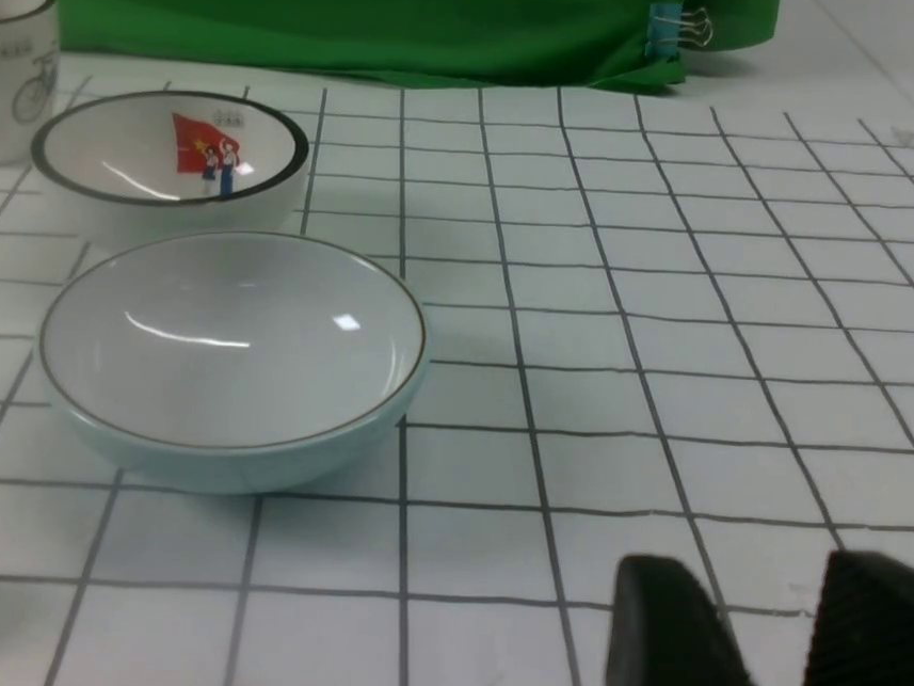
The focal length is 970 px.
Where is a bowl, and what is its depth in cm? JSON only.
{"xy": [169, 163], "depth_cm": 45.5}
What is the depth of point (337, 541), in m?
0.310
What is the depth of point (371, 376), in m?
0.362
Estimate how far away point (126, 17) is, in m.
0.622
